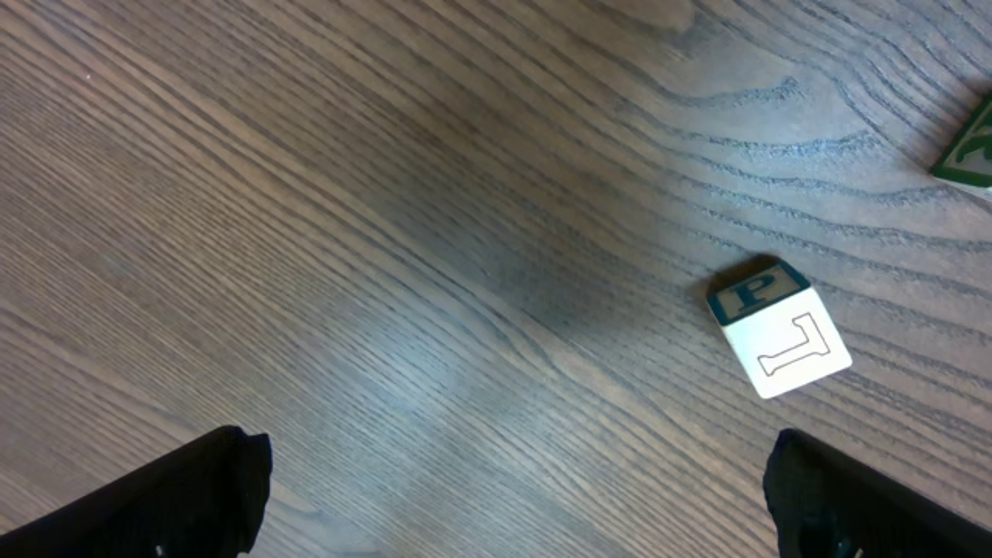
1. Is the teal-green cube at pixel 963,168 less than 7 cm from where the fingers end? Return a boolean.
false
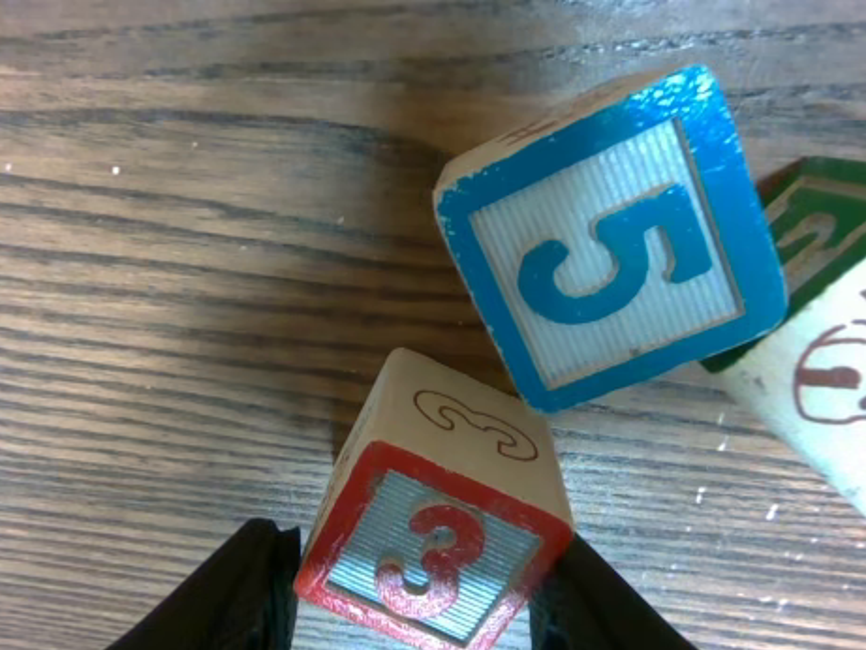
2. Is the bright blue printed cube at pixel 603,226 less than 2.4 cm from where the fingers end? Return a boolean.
false
